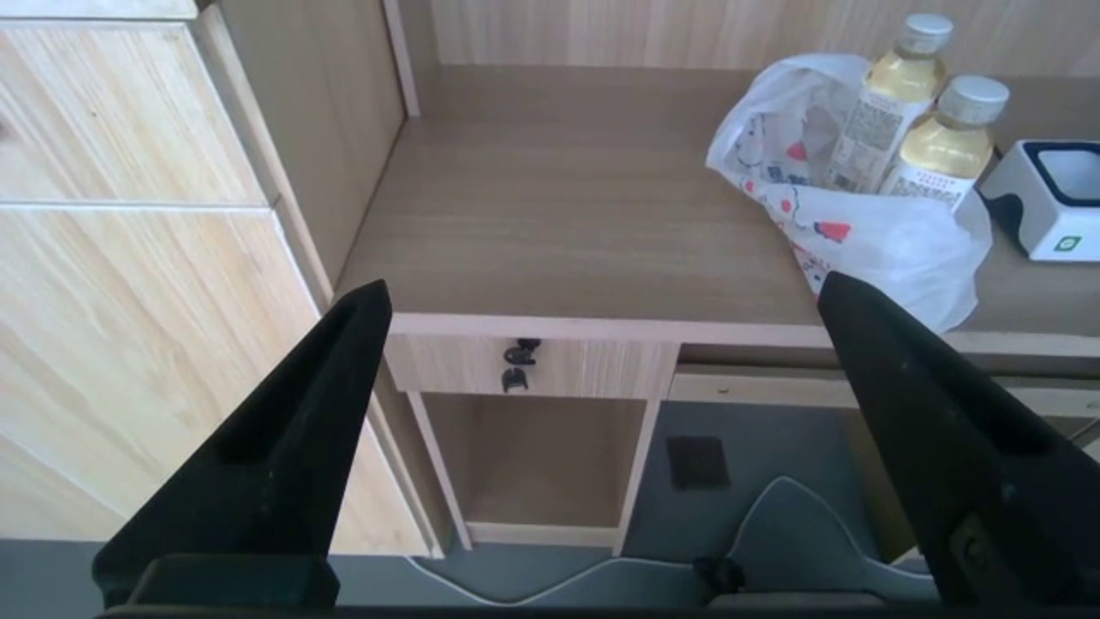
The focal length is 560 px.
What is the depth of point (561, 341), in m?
0.511
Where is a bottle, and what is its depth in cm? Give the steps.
Pixel: (946, 153)
Edge pixels: (914, 125), (989, 161)
Size in the image = √((989 - 914)² + (161 - 125)²) = 83 px
True size ≈ 6.0 cm
Distance = focal length · true size / size in the image = 560 · 6.0 / 83 = 40.5 cm
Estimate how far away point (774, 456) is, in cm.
111.3
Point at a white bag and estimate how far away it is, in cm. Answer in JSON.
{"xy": [896, 241], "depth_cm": 41.9}
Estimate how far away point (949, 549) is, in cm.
8.4
